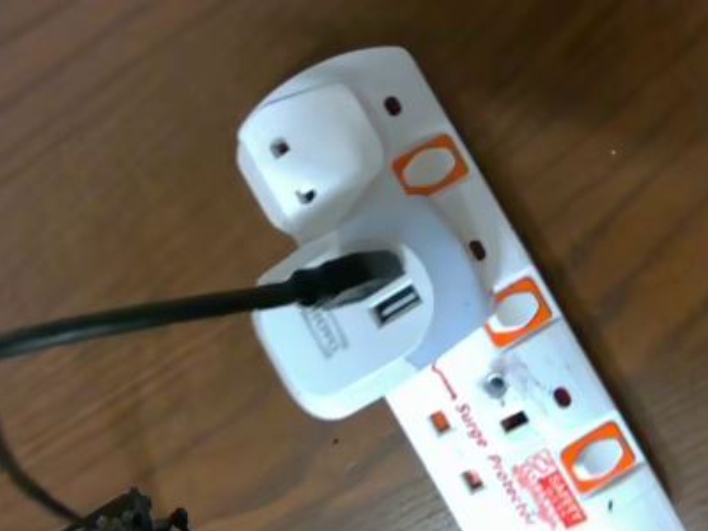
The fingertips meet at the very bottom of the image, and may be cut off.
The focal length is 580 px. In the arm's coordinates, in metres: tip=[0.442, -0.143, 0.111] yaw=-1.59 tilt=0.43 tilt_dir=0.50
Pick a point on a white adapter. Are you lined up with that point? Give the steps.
White adapter: at (338, 337)
Where the gripper would land: (490, 403)
Gap right in the picture ≈ -0.039 m
Gap up in the picture ≈ 0.024 m
Picture right, in the arm's axes = (cos(yaw), sin(yaw)) = (cos(-1.59), sin(-1.59)) = (-0.019, -1.000)
Picture up, in the arm's axes = (-sin(yaw), cos(yaw)) = (1.000, -0.019)
Move = gap right · picture right + gap up · picture up = -0.039 · (-0.019, -1.000) + 0.024 · (1.000, -0.019) = (0.025, 0.039) m
New position = tip + move = (0.442, -0.143) + (0.025, 0.039) = (0.467, -0.104) m
Length of the move = √(0.025² + 0.039²) = 0.046 m
Lined up (within 0.02 m)? 0.046 ≥ 0.02, so no
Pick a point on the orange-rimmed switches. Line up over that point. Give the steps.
Orange-rimmed switches: at (514, 314)
Where the gripper would land: (490, 403)
Gap right in the picture ≈ 0.007 m
Gap up in the picture ≈ 0.030 m
Picture right, in the arm's axes = (cos(yaw), sin(yaw)) = (cos(-1.59), sin(-1.59)) = (-0.019, -1.000)
Picture up, in the arm's axes = (-sin(yaw), cos(yaw)) = (1.000, -0.019)
Move = gap right · picture right + gap up · picture up = 0.007 · (-0.019, -1.000) + 0.030 · (1.000, -0.019) = (0.030, -0.008) m
New position = tip + move = (0.442, -0.143) + (0.030, -0.008) = (0.472, -0.151) m
Length of the move = √(0.030² + (-0.008)²) = 0.031 m
Lined up before the move (within 0.02 m)? 0.031 ≥ 0.02, so no
